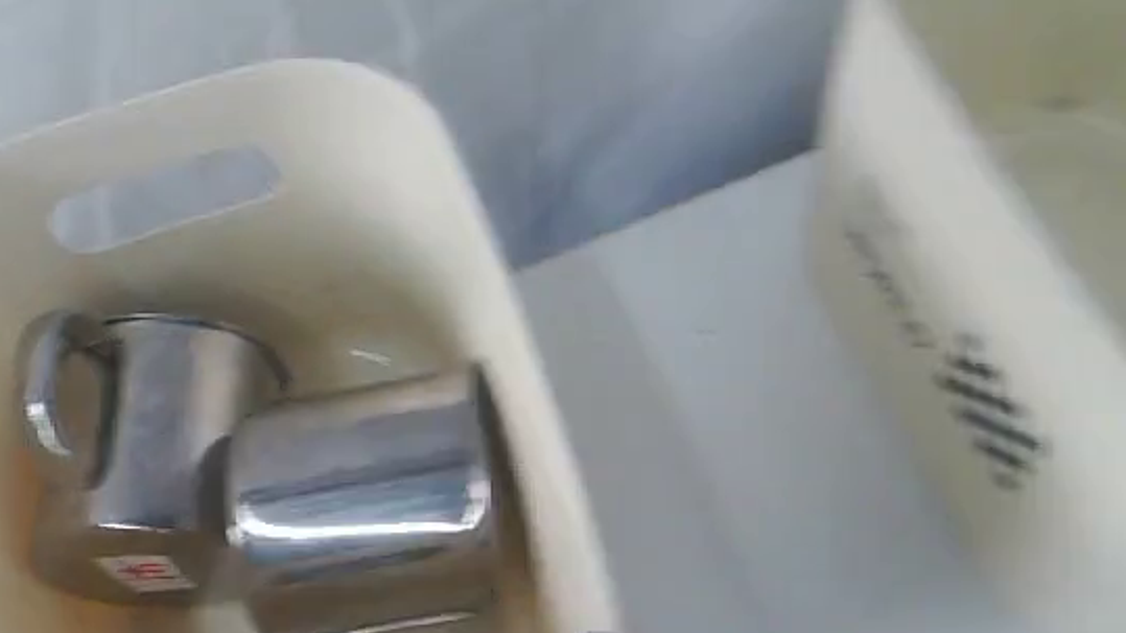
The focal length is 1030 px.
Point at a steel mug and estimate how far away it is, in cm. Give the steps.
Location: (130, 506)
Edges: (146, 603), (153, 314)
Size in pixels = sqrt((153 - 146)^2 + (603 - 314)^2) = 289 px
Actual size ≈ 10.7 cm
Distance from the camera = focal length * actual size / size in pixels = 1030 * 10.7 / 289 = 38.1 cm
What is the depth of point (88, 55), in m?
0.36
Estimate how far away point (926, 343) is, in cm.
33.6
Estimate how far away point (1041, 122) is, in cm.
43.0
